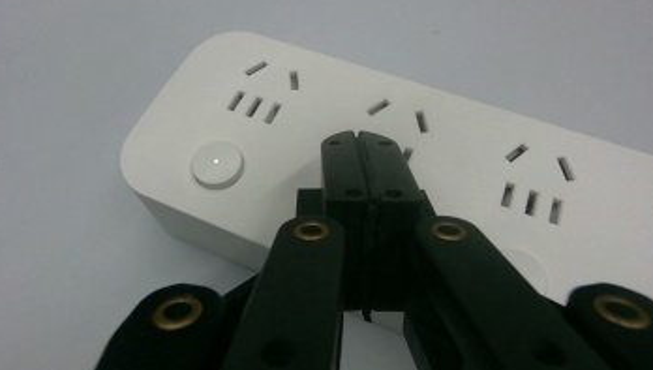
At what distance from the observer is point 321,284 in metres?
0.063

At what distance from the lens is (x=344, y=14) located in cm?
19.0

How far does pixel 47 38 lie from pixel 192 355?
19.5 cm

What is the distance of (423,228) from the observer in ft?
0.258

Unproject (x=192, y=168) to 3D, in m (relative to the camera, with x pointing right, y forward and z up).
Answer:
(-0.038, 0.114, 0.005)

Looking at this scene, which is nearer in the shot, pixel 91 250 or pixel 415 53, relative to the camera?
pixel 91 250

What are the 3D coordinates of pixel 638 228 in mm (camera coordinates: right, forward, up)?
(82, 105, -11)

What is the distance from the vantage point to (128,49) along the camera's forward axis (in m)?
0.182

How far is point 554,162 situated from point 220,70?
106mm

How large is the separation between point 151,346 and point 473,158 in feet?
0.310

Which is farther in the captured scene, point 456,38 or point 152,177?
point 456,38

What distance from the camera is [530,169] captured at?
114 mm

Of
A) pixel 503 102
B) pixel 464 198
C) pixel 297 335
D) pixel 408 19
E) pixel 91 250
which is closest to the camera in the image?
pixel 297 335

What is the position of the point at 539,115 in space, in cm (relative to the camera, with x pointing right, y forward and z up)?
(8.5, 16.1, 2.8)

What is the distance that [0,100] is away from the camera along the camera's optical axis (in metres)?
0.170

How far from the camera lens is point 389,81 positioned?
0.426 feet

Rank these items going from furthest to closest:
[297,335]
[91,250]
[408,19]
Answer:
1. [408,19]
2. [91,250]
3. [297,335]

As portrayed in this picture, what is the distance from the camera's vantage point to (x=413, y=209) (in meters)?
0.082

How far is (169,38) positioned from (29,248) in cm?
10.4

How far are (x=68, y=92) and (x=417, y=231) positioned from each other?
6.46 inches

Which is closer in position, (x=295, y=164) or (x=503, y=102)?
(x=295, y=164)

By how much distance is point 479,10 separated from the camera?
19.0cm

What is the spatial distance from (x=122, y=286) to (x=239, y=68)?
8.0 cm
